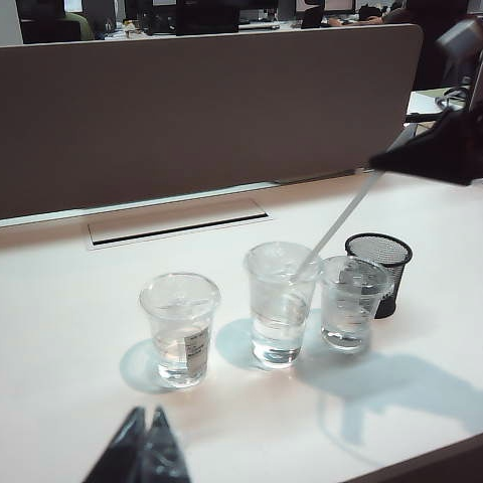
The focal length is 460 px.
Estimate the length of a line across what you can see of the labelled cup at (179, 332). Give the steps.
Real size: about 14.3 cm
Opposite edges: (179, 273), (179, 386)
Size in pixels = 386 - 273 = 113 px
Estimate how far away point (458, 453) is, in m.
0.50
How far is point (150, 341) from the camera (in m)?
0.65
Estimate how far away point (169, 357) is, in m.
0.55
